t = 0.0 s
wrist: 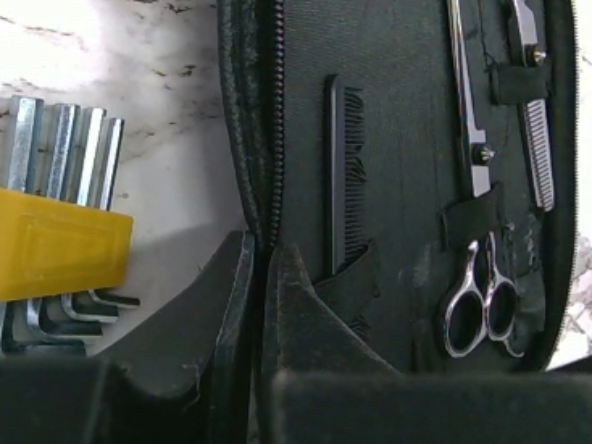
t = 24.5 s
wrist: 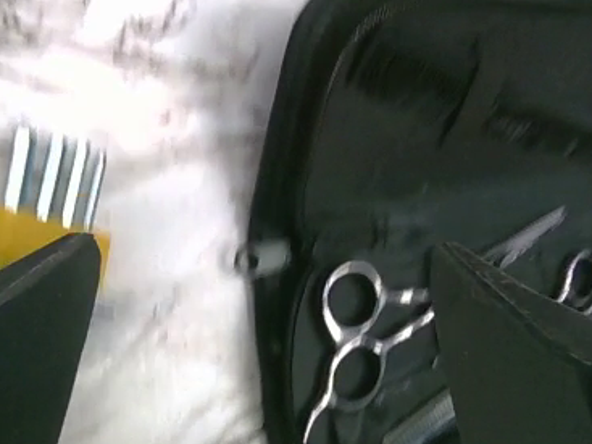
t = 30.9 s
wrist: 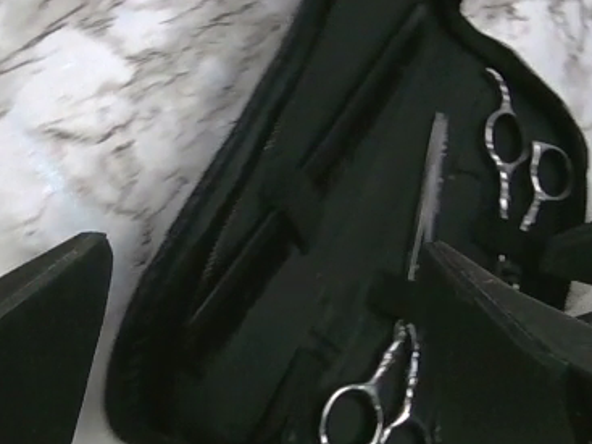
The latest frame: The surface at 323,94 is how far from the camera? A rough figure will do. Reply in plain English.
Close to 0.21 m.
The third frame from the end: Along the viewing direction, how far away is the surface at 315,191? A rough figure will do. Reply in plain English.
0.18 m.
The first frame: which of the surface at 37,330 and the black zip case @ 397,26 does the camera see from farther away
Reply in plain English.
It would be the black zip case @ 397,26.
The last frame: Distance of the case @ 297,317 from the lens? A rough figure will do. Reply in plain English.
The camera is 0.23 m from the case @ 297,317.
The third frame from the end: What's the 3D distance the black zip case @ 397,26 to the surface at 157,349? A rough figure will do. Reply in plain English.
Just about 0.15 m.
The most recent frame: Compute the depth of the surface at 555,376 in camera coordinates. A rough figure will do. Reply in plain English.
0.07 m.
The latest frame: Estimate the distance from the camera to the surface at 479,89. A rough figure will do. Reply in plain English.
Estimated at 0.29 m.
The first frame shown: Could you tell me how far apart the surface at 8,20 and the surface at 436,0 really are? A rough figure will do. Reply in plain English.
Somewhere around 0.14 m.
